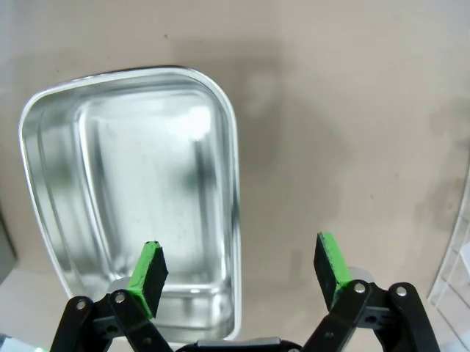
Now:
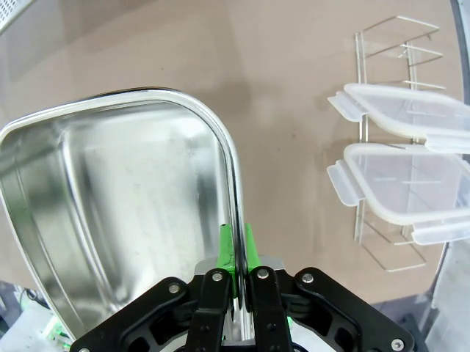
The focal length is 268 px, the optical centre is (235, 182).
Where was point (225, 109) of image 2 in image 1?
[294, 123]
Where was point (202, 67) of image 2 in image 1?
[252, 36]
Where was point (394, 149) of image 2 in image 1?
out of view
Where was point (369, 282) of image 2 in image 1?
hidden
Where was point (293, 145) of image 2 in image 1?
[393, 189]
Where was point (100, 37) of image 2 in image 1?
out of view
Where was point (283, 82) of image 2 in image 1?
[393, 83]
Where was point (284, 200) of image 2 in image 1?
[363, 266]
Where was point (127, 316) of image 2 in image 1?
on the gripper
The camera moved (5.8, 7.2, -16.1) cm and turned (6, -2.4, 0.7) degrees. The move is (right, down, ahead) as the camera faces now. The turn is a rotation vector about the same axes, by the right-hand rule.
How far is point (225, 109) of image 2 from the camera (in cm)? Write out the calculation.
In image 1: (294, 123)
Lens distortion: small
Without the rotation = (294, 123) rotated by (-6, 2.4, -0.7) degrees = (304, 151)
Shift in x = 304 - 225 = 79 px
Pixels from centre = 304 - 235 = 69 px
Depth = (focal length * move right - pixels from centre * move ahead) / shift = (268 * 5.8 - 69 * (-16.1)) / 79 = (1554.4 - (-1110.9)) / 79 = 2665.3 / 79 = 33.7 cm
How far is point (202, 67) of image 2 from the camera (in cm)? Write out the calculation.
In image 1: (252, 36)
Lens distortion: too large to triangulate
Estimated depth ≈ 32.1 cm
